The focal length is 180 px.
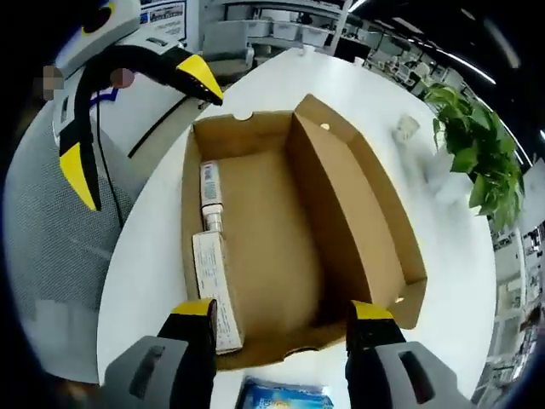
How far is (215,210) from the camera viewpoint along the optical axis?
217 mm

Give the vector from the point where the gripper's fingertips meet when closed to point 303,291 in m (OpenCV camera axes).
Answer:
(0.017, 0.036, 0.087)

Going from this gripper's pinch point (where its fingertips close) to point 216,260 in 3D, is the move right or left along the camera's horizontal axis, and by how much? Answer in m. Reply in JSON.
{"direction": "left", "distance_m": 0.072}

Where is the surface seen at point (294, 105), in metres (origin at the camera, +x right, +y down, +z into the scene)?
(0.033, -0.297, 0.400)

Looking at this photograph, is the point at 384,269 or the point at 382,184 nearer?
the point at 384,269

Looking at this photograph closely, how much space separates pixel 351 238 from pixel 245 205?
15.2 cm

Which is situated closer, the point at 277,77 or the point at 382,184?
the point at 382,184

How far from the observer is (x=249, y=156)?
11.55 inches

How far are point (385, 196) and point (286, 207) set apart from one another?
0.173 meters

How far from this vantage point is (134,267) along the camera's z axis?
190mm

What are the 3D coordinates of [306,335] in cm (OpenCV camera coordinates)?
(2.4, 11.5, 15.1)

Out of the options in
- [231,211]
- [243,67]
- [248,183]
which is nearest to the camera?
[231,211]

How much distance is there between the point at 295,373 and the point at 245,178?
0.292m

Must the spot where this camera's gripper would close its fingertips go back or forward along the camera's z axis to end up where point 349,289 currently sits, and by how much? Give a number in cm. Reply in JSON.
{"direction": "forward", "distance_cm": 4.1}

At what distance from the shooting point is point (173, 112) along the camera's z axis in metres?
1.455

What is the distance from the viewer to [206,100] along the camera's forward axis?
0.102 metres

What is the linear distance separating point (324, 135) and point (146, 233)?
12.30 inches

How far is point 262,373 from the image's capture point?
0.537ft

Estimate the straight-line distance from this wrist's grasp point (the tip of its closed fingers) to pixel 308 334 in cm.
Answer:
6.7

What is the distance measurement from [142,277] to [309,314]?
0.766 ft

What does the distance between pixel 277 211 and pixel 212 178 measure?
10.4cm

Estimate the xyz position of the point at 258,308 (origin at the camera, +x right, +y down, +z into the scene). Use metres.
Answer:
(-0.028, 0.108, 0.198)

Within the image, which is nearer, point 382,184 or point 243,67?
point 382,184

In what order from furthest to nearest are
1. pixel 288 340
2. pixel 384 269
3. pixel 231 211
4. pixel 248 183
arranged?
pixel 248 183
pixel 231 211
pixel 384 269
pixel 288 340

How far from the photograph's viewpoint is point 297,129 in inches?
9.38

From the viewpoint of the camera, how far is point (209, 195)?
222 mm

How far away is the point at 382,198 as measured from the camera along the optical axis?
27.7 centimetres
